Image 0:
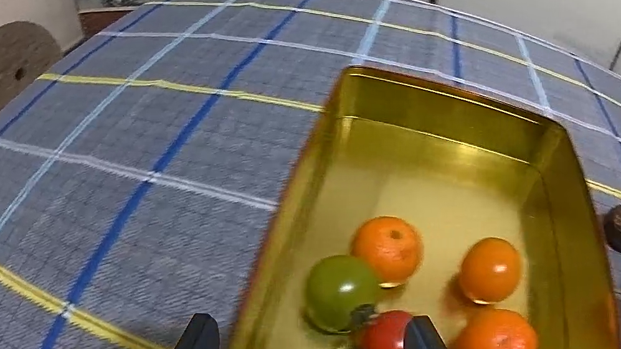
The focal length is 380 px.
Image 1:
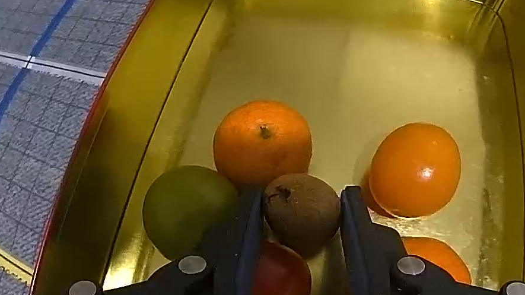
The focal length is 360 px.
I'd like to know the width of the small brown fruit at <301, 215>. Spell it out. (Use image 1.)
Twenty-six millimetres.
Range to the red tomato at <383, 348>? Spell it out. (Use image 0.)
One hundred fifty-seven millimetres.
